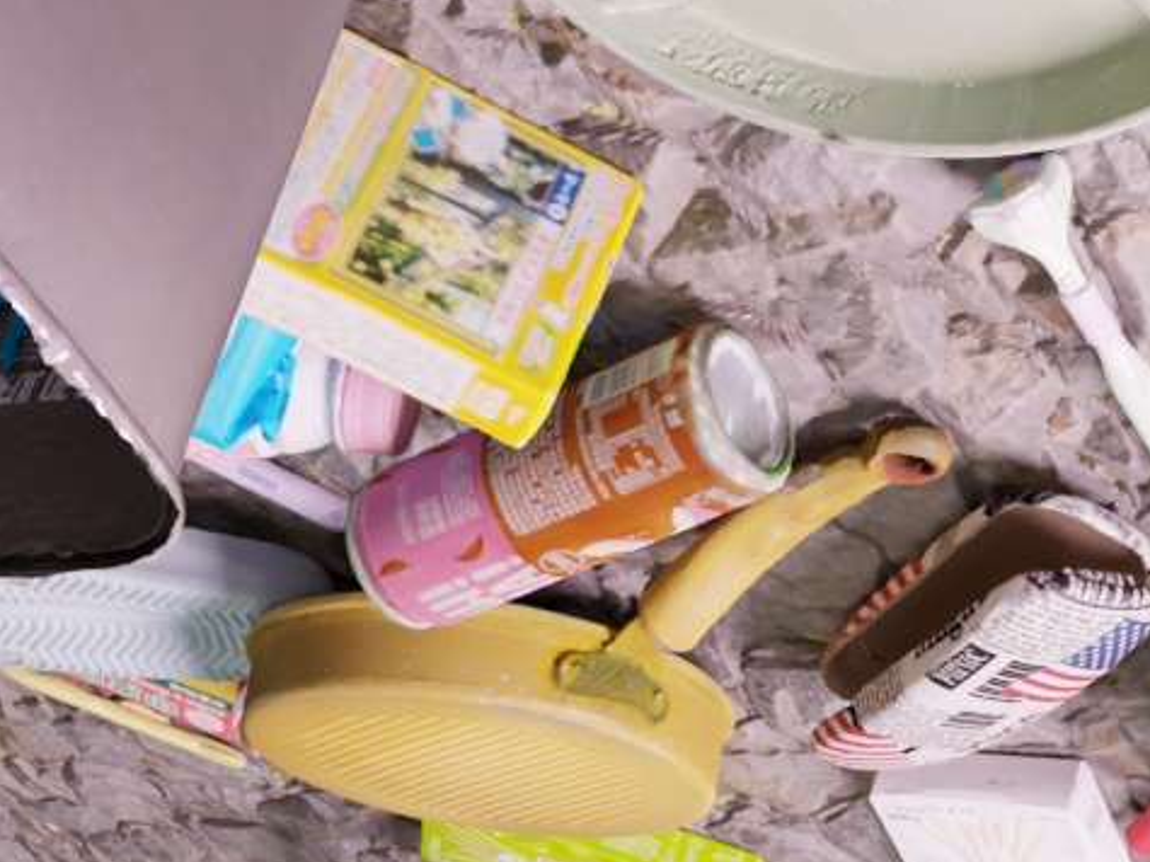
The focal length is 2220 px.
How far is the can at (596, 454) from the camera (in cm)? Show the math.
Opposite edges: (357, 581), (776, 387)
True size ≈ 15.0 cm
Size in pixels = sqrt((776 - 357)^2 + (581 - 387)^2) = 462 px
Distance = focal length * true size / size in pixels = 2220 * 15.0 / 462 = 72.1 cm
